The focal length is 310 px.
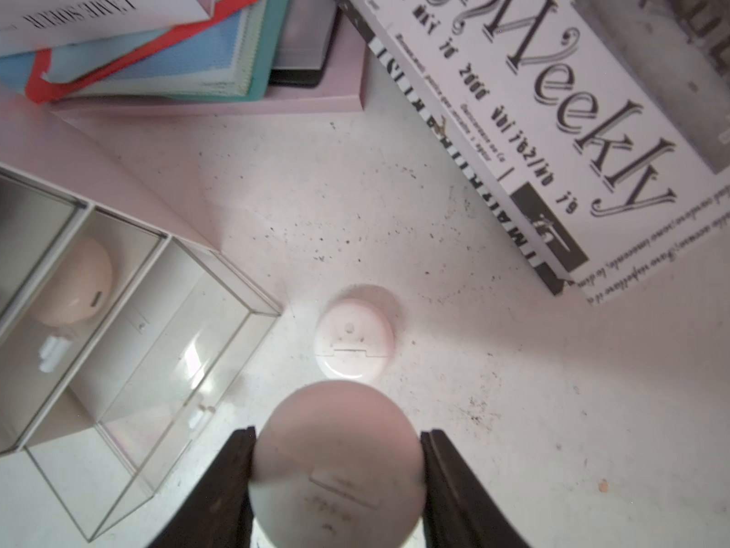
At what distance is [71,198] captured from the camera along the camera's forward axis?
125mm

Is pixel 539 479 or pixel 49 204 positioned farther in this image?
pixel 539 479

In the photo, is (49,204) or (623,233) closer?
(49,204)

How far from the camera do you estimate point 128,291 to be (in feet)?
0.57

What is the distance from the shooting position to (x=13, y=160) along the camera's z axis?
106 millimetres

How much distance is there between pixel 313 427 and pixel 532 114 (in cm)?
16.3

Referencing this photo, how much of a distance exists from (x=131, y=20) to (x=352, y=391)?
29.2cm

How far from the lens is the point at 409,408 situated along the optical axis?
0.635 ft

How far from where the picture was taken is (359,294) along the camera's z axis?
0.682ft

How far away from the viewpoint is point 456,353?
19.5cm

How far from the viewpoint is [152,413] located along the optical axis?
21.3cm

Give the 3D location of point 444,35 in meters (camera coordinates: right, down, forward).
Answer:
(0.040, -0.113, 0.159)

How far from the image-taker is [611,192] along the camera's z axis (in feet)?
0.49

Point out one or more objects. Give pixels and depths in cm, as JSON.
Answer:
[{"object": "round white case", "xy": [336, 473], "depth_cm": 7.5}, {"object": "open drawer", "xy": [159, 380], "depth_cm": 21.6}]

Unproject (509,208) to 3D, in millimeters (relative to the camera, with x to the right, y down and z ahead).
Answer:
(79, -33, 175)

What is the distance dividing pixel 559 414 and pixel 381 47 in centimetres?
23.4

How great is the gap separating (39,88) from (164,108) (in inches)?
4.34
